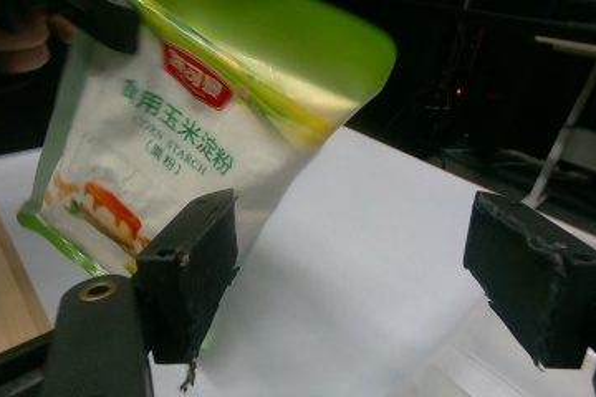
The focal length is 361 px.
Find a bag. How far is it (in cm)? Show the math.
Pixel: (180, 141)
Edges: (110, 50), (281, 194)
Apparent span = √((281 − 110)² + (194 − 50)²) = 224 px
True span ≈ 10.9 cm
Distance from the camera = focal length × true span ÷ apparent span = 361 × 10.9 ÷ 224 = 17.6 cm
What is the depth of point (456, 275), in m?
0.366
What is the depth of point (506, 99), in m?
1.928
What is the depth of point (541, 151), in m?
2.011
